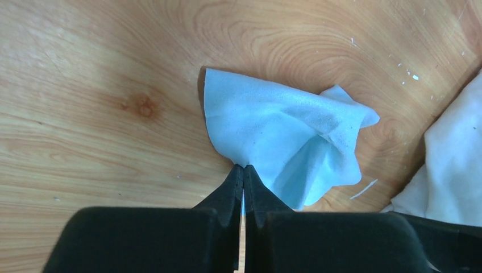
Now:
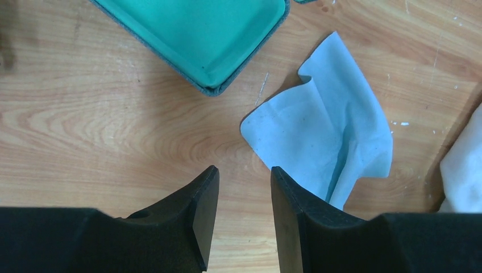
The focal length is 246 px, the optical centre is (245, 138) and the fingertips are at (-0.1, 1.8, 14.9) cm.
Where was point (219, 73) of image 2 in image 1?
out of view
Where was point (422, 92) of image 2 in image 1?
[440, 46]
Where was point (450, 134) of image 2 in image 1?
[441, 104]
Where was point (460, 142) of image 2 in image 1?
[448, 114]
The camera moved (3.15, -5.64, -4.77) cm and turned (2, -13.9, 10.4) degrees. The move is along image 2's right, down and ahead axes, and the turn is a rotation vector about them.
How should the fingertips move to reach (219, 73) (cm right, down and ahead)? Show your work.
Same point in image 1: out of view, so can't triangulate
Estimated depth: about 13.5 cm
Right of the camera = (x - centre x) * depth / focal length = (219 - 245) * 13.5 / 246 = -1.4 cm
Down from the camera = (y - centre y) * depth / focal length = (73 - 138) * 13.5 / 246 = -3.6 cm
Offset = (right, down, depth) - fingertips = (-1.4, -3.6, 13.5) - (-0.1, 1.8, 14.9) = (-1.3, -5.4, -1.4) cm
If I closed now, would that point be between the fingertips? no
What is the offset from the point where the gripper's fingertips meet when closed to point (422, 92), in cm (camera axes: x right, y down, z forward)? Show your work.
Same point in image 1: (440, 46)
Lens distortion: small
With the camera's turn undone = (440, 46) rotated by (-2, 13.9, -10.4) degrees = (530, -15)
Disparity in x = 530 - 422 = 108 px
Pixels from centre = 530 - 245 = 285 px
Depth = (focal length * move right - pixels from centre * move ahead) / disparity = (246 * 3.15 - 285 * (-4.77)) / 108 = (774.9 - (-1359.45)) / 108 = 2134.35 / 108 = 19.8 cm
Right of the camera: about 14.5 cm
Down from the camera: about -3.8 cm
Offset = (right, down, depth) - fingertips = (14.5, -3.8, 19.8) - (-0.1, 1.8, 14.9) = (14.6, -5.6, 4.9) cm
If I closed now, would that point be between the fingertips? no
